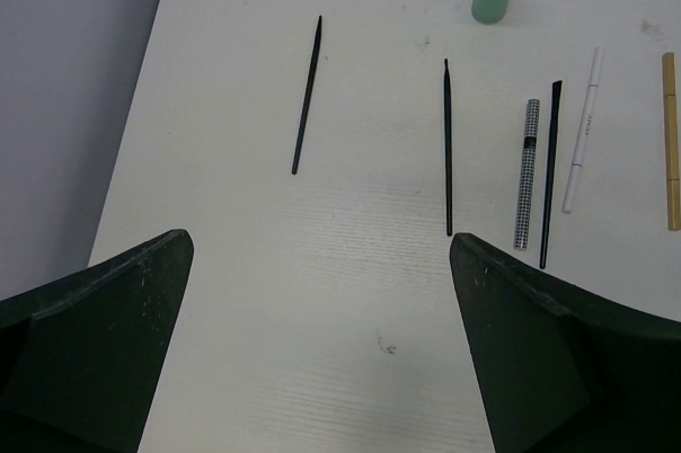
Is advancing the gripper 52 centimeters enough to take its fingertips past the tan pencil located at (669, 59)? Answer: Yes.
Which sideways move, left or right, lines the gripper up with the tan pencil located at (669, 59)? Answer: right
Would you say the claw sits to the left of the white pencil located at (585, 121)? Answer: Yes.
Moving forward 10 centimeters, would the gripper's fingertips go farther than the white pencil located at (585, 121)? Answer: No.
